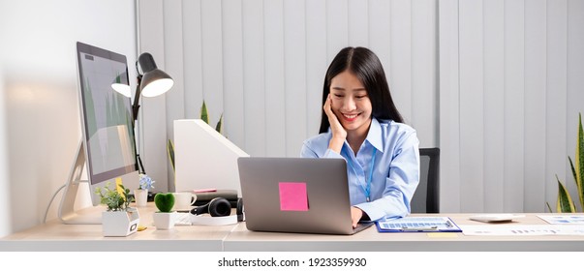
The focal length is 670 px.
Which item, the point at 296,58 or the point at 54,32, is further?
the point at 296,58

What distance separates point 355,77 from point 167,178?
216 centimetres

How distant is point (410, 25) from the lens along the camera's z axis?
13.7 ft

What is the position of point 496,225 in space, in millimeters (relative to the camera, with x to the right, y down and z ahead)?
(635, 281, 2092)

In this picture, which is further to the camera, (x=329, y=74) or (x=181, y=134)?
(x=181, y=134)

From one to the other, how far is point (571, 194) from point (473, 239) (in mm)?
2637

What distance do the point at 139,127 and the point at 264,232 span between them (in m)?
2.40

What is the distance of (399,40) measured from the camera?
418cm

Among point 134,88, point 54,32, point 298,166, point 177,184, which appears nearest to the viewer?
point 298,166

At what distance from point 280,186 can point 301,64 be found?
235cm

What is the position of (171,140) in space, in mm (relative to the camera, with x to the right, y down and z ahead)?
(-756, 34, 4238)

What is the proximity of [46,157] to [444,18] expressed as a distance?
2.62m

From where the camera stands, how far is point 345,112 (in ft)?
8.12

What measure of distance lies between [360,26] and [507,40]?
90 cm

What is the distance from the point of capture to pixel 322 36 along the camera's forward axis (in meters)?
4.20

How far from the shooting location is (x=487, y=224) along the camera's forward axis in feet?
7.02

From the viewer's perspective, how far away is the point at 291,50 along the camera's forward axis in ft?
13.8

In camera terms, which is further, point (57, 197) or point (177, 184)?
point (177, 184)

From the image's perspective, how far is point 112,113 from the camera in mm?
2514

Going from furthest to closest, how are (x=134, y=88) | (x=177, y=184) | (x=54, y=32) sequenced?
(x=134, y=88) → (x=177, y=184) → (x=54, y=32)

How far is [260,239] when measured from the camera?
190 cm

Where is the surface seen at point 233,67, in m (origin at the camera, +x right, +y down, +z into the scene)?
(-0.36, -0.43, 4.20)

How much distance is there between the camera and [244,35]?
420cm
